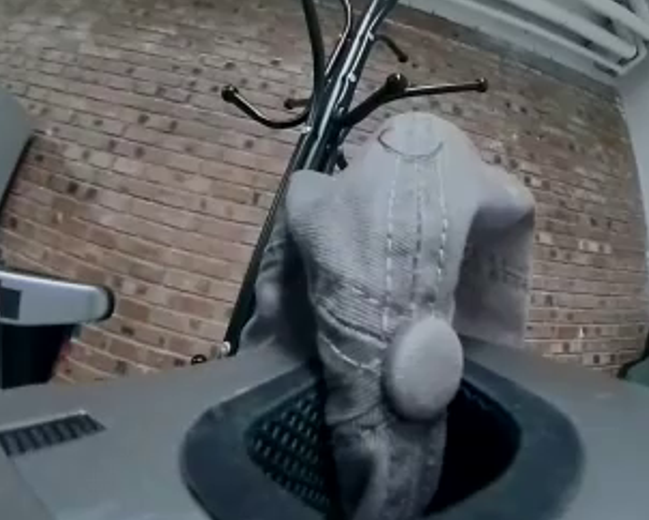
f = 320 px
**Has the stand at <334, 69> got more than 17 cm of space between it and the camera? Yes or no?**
Yes.

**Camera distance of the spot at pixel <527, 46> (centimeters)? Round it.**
118

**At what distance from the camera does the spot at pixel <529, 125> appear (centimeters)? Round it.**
113

